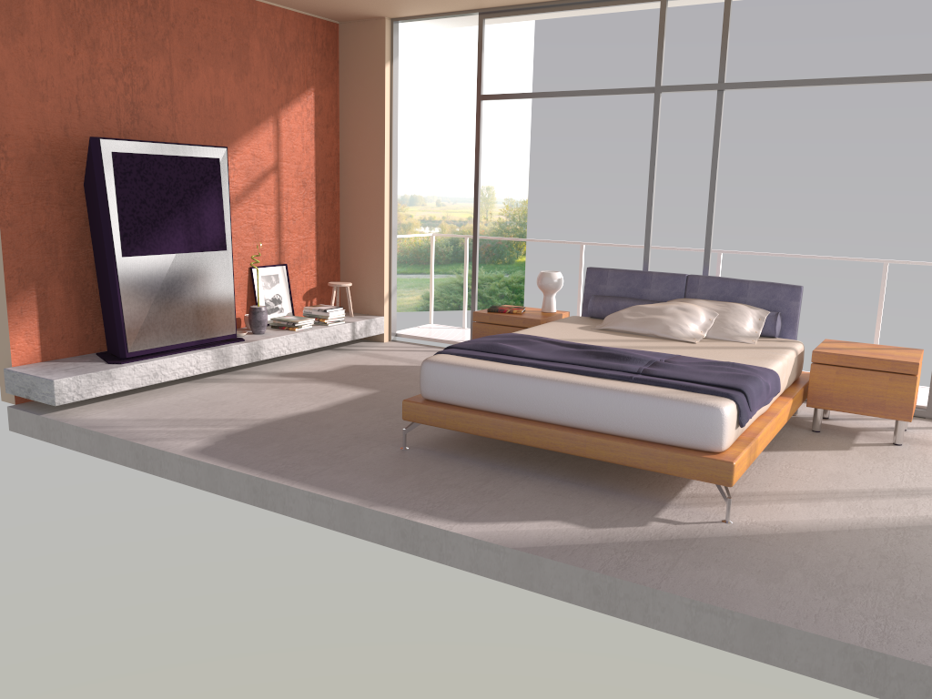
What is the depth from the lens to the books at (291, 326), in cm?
745.8
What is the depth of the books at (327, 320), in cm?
776.0
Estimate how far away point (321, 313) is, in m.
7.742
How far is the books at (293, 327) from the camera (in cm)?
744.7
